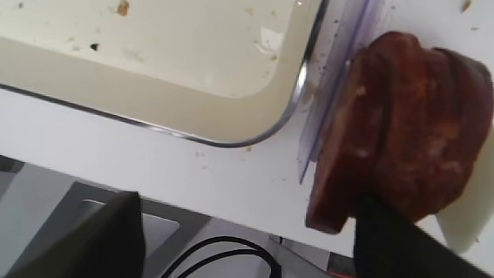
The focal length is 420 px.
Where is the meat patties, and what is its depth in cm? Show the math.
Pixel: (404, 131)
Edges: (331, 119), (470, 174)
Apparent size = √((470 - 331)² + (174 - 119)²) = 149 px
True size ≈ 4.3 cm
Distance from the camera = focal length × true size / apparent size = 420 × 4.3 / 149 = 12.1 cm
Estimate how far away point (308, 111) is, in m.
0.188
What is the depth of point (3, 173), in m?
0.466
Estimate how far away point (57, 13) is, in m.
0.183
